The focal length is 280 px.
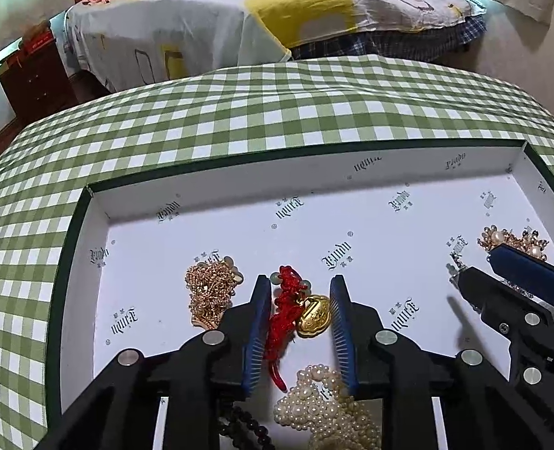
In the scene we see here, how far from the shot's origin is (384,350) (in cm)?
6.9

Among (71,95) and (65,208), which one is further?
(71,95)

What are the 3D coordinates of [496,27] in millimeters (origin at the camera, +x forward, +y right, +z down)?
(829, 1091, -1002)

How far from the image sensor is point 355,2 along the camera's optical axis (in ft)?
1.186

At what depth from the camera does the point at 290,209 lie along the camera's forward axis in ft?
0.553

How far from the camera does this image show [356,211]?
0.165 m

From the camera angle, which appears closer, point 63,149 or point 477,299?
point 477,299

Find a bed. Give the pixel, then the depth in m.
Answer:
(278, 14), 0.304 m

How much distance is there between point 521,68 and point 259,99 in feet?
5.177

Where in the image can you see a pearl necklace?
[333,423]

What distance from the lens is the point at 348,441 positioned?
0.286ft

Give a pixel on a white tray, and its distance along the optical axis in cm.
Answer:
(346, 175), 16.8 cm

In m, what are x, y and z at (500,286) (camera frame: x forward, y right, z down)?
(0.092, 0.096, 0.028)

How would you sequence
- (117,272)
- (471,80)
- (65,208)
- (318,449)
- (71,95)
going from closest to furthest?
(318,449) < (117,272) < (65,208) < (471,80) < (71,95)

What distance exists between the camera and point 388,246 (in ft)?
0.495

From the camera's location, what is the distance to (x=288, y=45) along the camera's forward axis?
341 mm

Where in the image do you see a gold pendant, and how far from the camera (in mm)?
(314, 317), 127 mm

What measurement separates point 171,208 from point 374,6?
1.764 ft

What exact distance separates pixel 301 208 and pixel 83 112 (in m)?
0.372

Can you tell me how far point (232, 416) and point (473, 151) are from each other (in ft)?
0.716

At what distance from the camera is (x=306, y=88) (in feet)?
0.888
